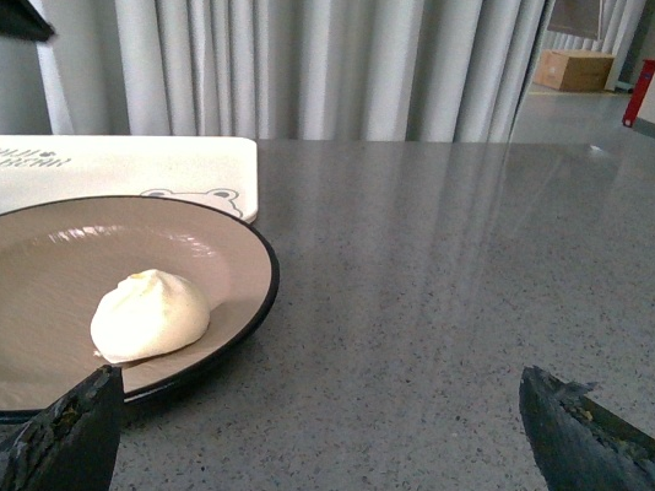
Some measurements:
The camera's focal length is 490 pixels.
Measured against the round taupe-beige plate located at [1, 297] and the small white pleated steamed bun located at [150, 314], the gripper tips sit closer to the small white pleated steamed bun.
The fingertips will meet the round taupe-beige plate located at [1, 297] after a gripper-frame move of 17.6 cm left, 9.7 cm down and 17.8 cm forward.
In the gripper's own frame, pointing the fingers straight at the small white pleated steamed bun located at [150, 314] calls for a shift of 6.5 cm left and 6.4 cm down.
